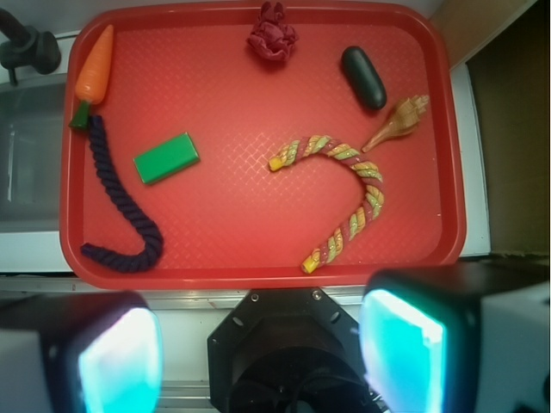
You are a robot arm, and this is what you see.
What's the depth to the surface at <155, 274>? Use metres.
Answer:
0.28
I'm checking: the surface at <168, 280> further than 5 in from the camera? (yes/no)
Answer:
Yes
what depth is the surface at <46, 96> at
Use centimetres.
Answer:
31
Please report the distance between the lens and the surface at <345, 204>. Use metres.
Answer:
0.30
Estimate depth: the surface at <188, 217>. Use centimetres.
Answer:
29
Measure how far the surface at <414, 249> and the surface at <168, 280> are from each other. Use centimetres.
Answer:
25
